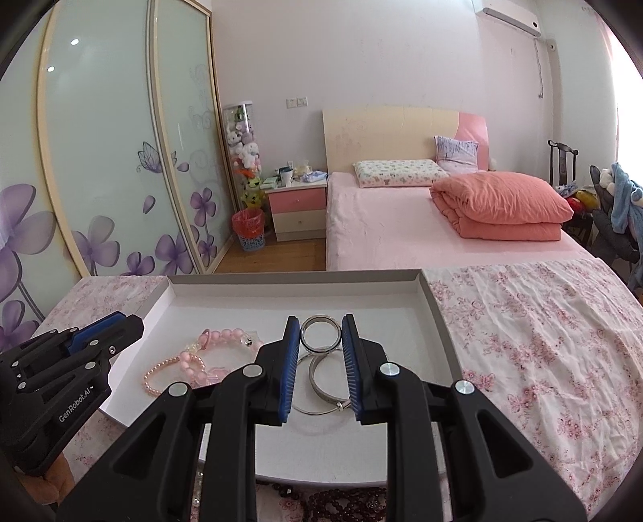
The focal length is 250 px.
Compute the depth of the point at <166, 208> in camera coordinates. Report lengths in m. 1.213
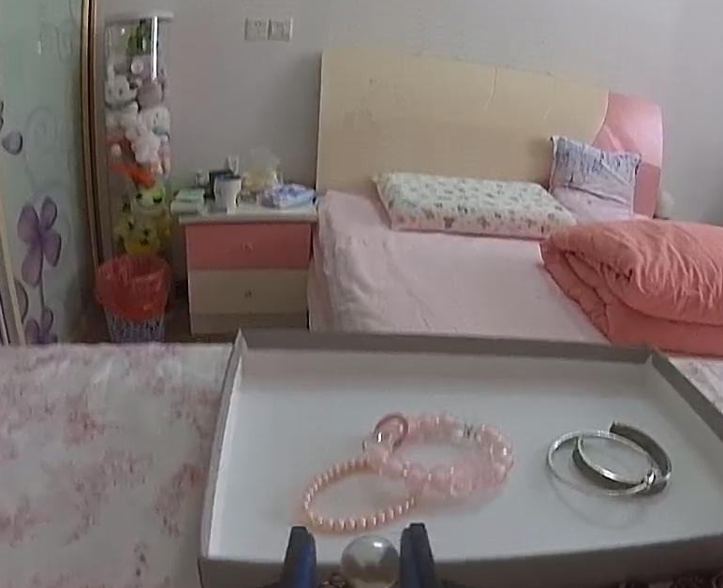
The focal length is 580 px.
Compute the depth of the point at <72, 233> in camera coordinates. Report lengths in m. 1.863
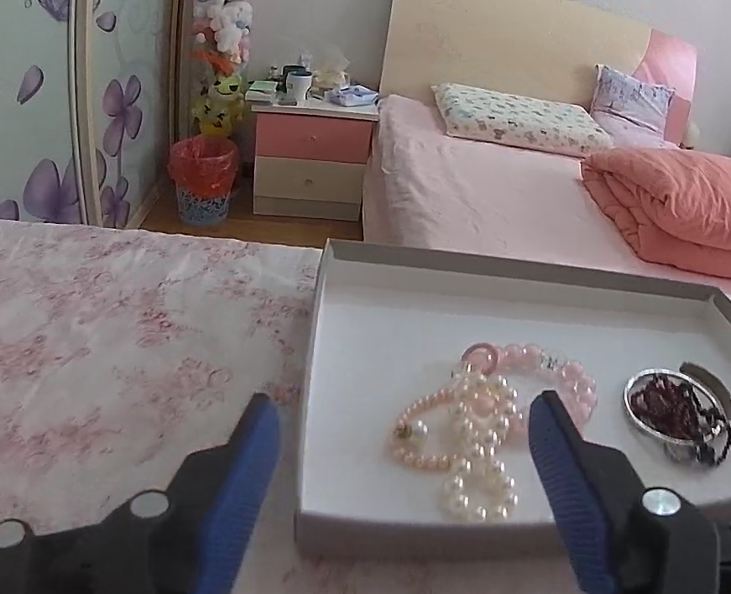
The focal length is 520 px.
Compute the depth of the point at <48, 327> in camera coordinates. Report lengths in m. 0.276
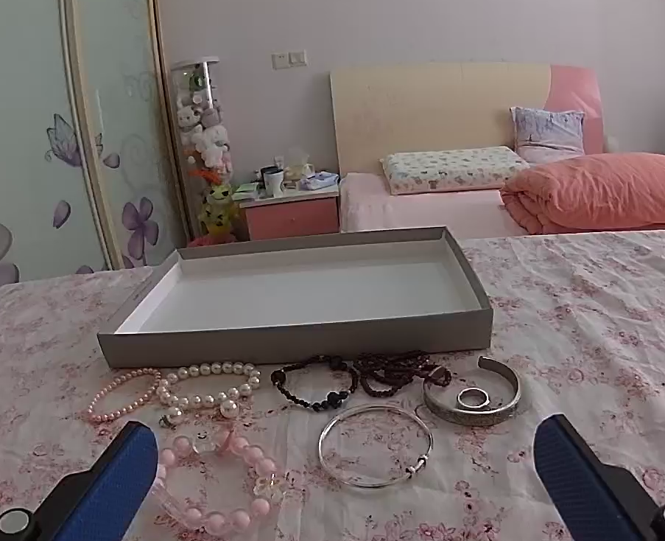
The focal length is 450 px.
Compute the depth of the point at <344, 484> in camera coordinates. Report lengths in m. 0.227
